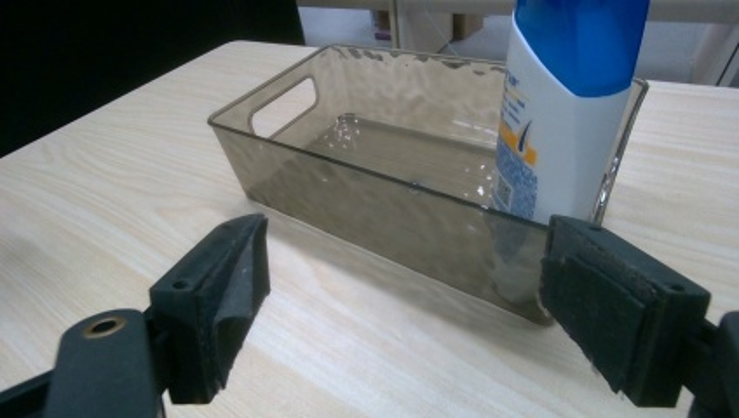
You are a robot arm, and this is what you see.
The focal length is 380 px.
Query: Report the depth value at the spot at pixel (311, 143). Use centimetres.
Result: 37.4 cm.
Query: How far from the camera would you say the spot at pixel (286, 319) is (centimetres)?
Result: 23.6 cm.
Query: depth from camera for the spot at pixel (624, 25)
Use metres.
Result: 0.115 m.
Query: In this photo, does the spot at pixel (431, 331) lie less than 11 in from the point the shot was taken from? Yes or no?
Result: Yes.
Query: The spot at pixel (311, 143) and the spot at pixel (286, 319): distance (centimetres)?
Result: 19.2 cm.
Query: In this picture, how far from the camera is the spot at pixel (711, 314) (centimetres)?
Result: 20.2 cm.
